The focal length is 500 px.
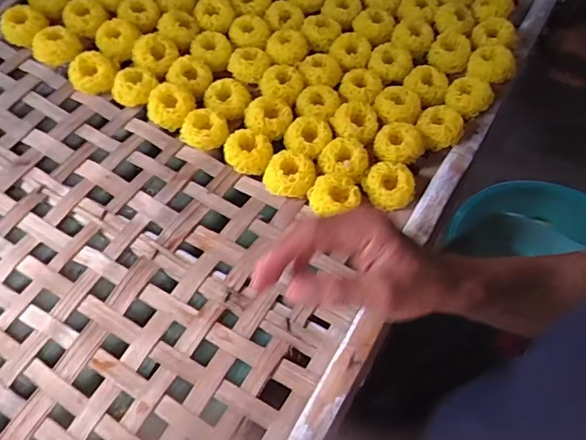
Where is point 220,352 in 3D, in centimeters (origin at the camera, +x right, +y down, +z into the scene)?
(-6.5, 11.8, 44.7)

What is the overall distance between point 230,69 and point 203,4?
9.6 centimetres

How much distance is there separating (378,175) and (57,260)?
324 millimetres

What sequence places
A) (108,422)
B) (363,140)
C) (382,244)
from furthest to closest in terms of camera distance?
(363,140) → (108,422) → (382,244)

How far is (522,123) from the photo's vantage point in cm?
130.5

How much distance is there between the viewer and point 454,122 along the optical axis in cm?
53.1

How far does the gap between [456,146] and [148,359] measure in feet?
1.229

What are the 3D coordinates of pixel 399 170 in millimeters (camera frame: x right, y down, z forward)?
(109, -50, 509)

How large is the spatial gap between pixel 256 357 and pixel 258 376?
0.016 m

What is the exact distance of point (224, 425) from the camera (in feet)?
1.383

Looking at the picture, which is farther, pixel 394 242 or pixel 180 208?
pixel 180 208

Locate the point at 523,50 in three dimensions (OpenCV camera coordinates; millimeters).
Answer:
(273, -201, 592)

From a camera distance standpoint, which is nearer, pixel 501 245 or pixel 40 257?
pixel 40 257

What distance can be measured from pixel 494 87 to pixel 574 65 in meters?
0.934

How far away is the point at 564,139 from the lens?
129.7 centimetres

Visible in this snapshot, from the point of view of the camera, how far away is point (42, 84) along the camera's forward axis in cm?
58.3

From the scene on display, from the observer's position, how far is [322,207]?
488 millimetres

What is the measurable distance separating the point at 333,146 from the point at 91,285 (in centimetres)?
27.4

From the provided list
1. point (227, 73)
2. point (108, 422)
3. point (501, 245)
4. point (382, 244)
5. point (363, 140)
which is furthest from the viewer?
point (501, 245)

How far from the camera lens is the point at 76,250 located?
48.3 cm

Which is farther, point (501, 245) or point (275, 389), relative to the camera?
point (501, 245)

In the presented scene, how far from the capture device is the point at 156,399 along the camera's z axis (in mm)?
429

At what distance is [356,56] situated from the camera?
583 mm
